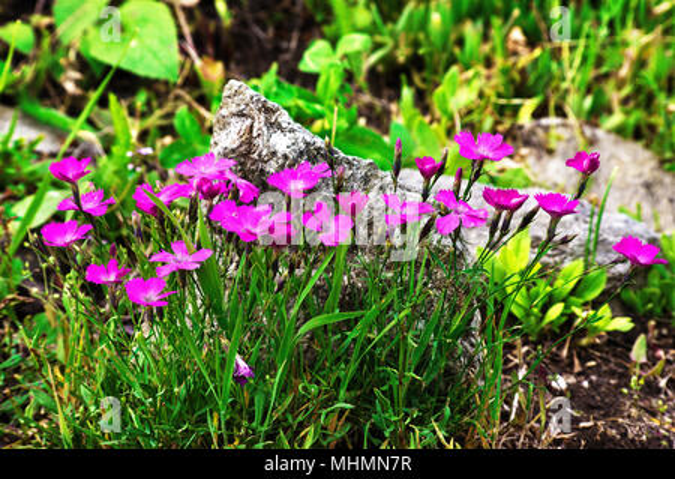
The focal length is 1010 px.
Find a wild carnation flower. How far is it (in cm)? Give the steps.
Pixel: (179, 259)
Endpoints: (150, 260), (212, 253)
Size in the image = √((212 − 150)² + (260 − 253)²) = 62 px
Physical size ≈ 2.2 cm
Distance from the camera = focal length × physical size ÷ size in the image = 1010 × 2.2 ÷ 62 = 35.8 cm
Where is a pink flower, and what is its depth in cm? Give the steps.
Pixel: (299, 179)
Endpoints: (272, 185), (329, 170)
Size in the image = √((329 − 272)² + (185 − 170)²) = 59 px
Physical size ≈ 2.1 cm
Distance from the camera = focal length × physical size ÷ size in the image = 1010 × 2.1 ÷ 59 = 35.9 cm
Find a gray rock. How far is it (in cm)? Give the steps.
Pixel: (293, 143)
Endpoints: (216, 125), (653, 242)
Size in the image = √((653 − 216)² + (242 − 125)²) = 452 px
Physical size ≈ 19.5 cm
Distance from the camera = focal length × physical size ÷ size in the image = 1010 × 19.5 ÷ 452 = 43.6 cm
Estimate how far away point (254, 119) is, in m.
0.440
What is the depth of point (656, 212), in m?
0.624
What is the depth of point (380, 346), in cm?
40.3
